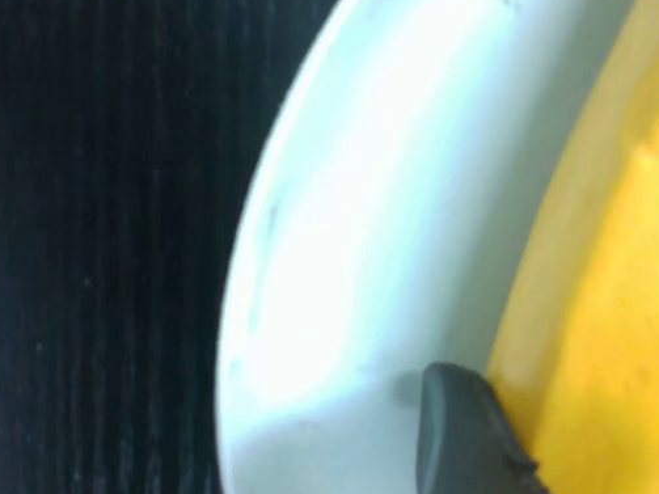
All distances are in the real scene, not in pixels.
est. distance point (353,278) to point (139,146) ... 3.5 cm.
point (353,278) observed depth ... 11.0 cm.
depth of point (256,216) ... 10.8 cm.
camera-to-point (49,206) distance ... 11.0 cm.
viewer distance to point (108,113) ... 10.7 cm.
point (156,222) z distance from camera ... 11.2 cm.
